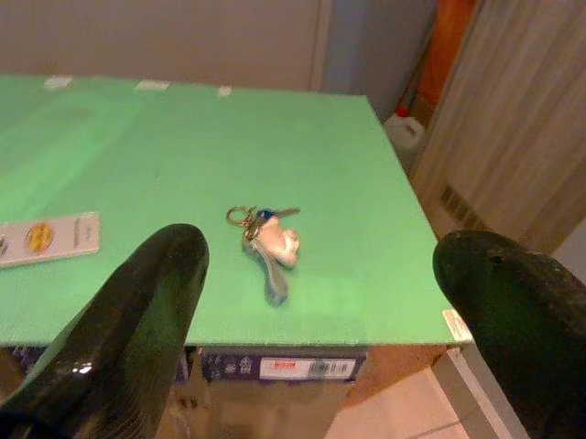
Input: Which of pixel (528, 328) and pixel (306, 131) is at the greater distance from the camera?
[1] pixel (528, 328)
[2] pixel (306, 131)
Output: 2
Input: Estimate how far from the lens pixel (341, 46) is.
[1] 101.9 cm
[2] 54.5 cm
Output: 1
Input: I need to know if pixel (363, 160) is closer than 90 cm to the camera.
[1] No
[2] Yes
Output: 2
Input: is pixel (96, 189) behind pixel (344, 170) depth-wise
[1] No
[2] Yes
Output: 1
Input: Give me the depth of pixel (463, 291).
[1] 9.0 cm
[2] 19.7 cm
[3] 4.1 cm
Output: 1
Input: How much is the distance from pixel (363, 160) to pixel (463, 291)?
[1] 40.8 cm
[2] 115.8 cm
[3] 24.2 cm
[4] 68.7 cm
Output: 1
